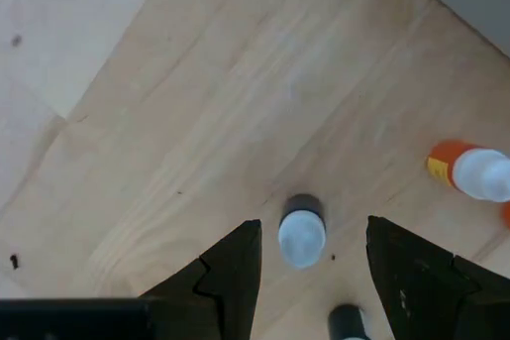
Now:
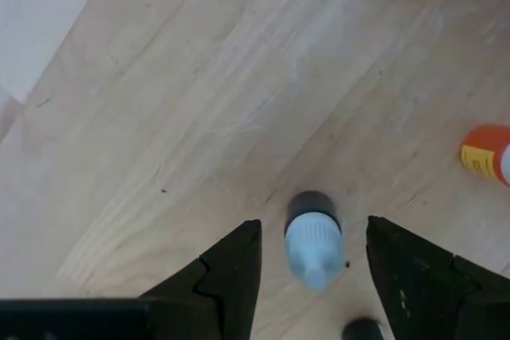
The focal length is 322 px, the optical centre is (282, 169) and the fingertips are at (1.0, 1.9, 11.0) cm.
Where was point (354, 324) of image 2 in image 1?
[338, 310]
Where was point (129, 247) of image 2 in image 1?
[149, 239]
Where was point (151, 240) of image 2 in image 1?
[168, 233]
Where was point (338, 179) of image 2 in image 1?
[325, 184]
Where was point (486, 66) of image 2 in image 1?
[446, 92]
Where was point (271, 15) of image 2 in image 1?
[270, 50]
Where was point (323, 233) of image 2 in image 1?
[308, 226]
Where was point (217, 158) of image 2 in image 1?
[224, 165]
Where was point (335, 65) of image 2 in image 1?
[322, 90]
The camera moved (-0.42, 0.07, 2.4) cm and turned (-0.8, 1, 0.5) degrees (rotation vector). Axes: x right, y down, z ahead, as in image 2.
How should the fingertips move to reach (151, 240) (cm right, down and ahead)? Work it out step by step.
In image 1: (168, 233)
Lens distortion: small
Corrected for the turn = (168, 233) rotated by (0.8, -1, -0.5) degrees = (163, 230)
Disparity in x = 163 - 151 = 12 px
Pixels from centre = 163 - 282 = -119 px
Depth = (focal length * move right - pixels from centre * move ahead) / disparity = (322 * (-0.42) - (-119) * 2.4) / 12 = (-135.24 - (-285.6)) / 12 = 150.36 / 12 = 12.5 cm
Right of the camera = (x - centre x) * depth / focal length = (151 - 282) * 12.5 / 322 = -5.1 cm
Down from the camera = (y - centre y) * depth / focal length = (240 - 169) * 12.5 / 322 = 2.8 cm
Offset = (right, down, depth) - fingertips = (-5.1, 2.8, 12.5) - (1.0, 1.9, 11.0) = (-6.1, 0.9, 1.5) cm
Between the fingers? no
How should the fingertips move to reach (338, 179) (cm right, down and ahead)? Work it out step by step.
In image 1: (325, 184)
Lens distortion: small
Corrected for the turn = (325, 184) rotated by (0.8, -1, -0.5) degrees = (319, 179)
Disparity in x = 319 - 338 = -19 px
Pixels from centre = 319 - 282 = 37 px
Depth = (focal length * move right - pixels from centre * move ahead) / disparity = (322 * (-0.42) - 37 * 2.4) / (-19) = (-135.24 - 88.8) / (-19) = -224.04 / (-19) = 11.8 cm
Right of the camera = (x - centre x) * depth / focal length = (338 - 282) * 11.8 / 322 = 2.1 cm
Down from the camera = (y - centre y) * depth / focal length = (179 - 169) * 11.8 / 322 = 0.4 cm
Offset = (right, down, depth) - fingertips = (2.1, 0.4, 11.8) - (1.0, 1.9, 11.0) = (1.1, -1.5, 0.8) cm
Between the fingers? maybe
